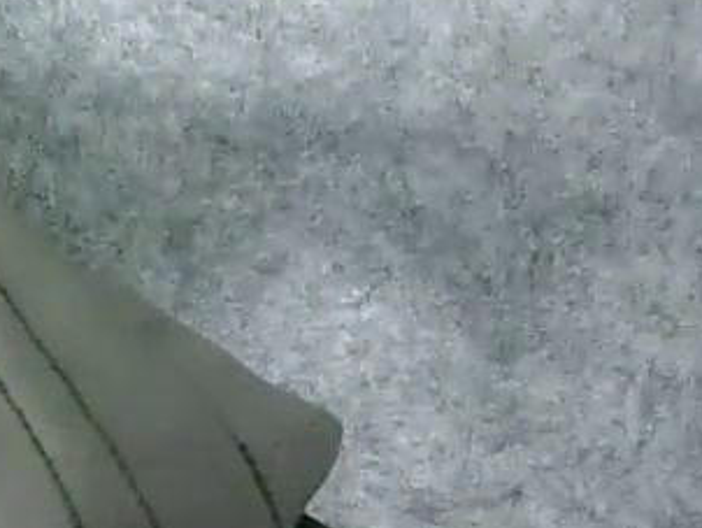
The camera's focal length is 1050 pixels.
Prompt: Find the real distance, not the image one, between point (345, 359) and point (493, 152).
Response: Roughly 50 mm

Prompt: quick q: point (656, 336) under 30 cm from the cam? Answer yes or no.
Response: Yes

